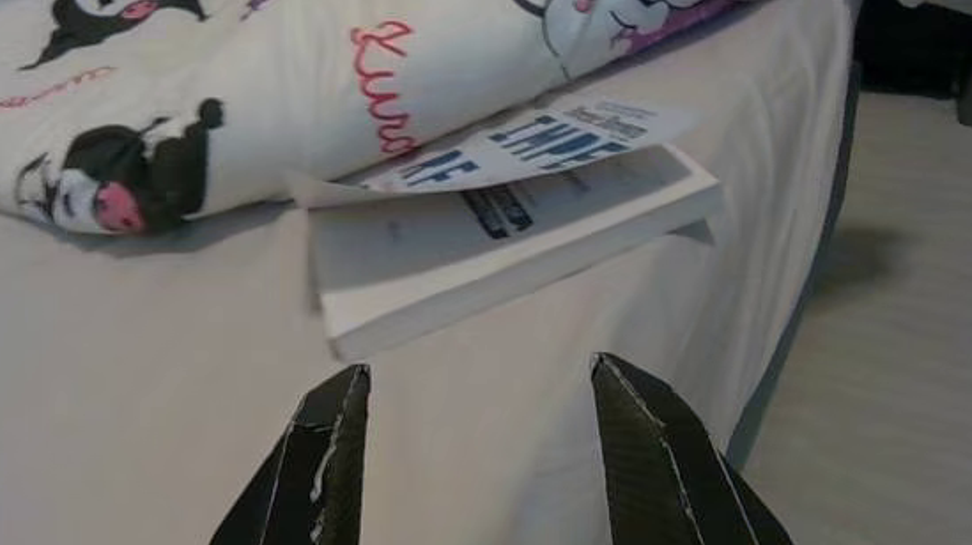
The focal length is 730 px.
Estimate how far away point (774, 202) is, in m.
0.440
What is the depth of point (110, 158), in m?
0.467
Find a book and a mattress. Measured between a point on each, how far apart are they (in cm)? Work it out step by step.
Book: at (404, 266), depth ≈ 36.0 cm
Mattress: at (73, 399), depth ≈ 36.9 cm
Offset across the image ≈ 18.2 cm
Depth offset = 36.9 − 36.0 = 0.9 cm
Total distance = √(offset across the image² + depth offset²) = √(18.2² + 0.9²) = 18.2 cm
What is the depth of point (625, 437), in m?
0.098
